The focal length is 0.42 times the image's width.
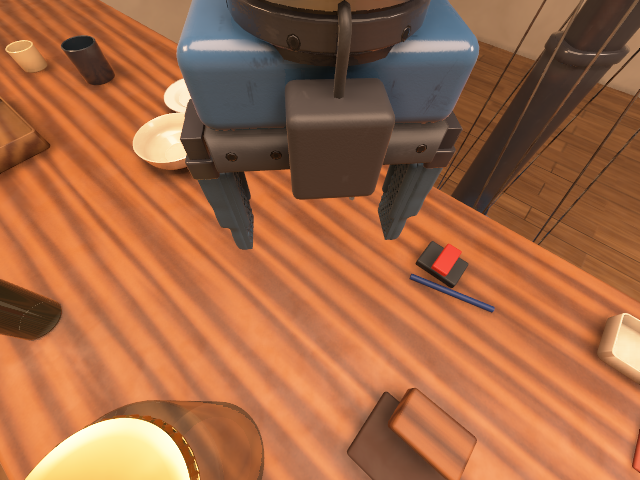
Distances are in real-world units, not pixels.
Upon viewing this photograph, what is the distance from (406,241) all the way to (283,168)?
493 millimetres

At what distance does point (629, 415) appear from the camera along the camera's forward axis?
16.75 inches

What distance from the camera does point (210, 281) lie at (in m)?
0.53

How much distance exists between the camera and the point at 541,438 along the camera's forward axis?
409 millimetres

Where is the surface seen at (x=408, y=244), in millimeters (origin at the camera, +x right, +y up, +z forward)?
(180, -9, 570)

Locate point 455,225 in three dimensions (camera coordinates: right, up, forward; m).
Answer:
(0.287, 0.031, 0.595)

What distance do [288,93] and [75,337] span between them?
0.59 m

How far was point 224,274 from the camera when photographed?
0.53 m

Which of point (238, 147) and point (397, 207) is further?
point (397, 207)

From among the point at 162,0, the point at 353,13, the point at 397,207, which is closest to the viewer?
the point at 353,13

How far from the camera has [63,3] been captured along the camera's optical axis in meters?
1.09

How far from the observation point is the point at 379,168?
9.6cm

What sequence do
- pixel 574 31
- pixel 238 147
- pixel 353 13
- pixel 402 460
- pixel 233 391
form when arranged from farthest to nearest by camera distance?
pixel 574 31, pixel 233 391, pixel 402 460, pixel 238 147, pixel 353 13

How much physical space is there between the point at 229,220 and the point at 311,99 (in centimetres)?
10.2

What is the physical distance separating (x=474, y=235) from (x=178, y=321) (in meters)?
0.59

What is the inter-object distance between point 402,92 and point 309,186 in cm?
4.5

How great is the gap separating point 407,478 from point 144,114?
3.176ft

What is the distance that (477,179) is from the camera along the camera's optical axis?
1082 millimetres

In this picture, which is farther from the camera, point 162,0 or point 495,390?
point 162,0

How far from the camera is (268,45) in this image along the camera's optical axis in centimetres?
8.2

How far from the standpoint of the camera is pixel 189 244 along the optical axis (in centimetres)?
56.4

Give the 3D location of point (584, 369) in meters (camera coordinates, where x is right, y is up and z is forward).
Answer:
(0.430, -0.210, 0.457)

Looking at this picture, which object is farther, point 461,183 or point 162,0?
point 162,0
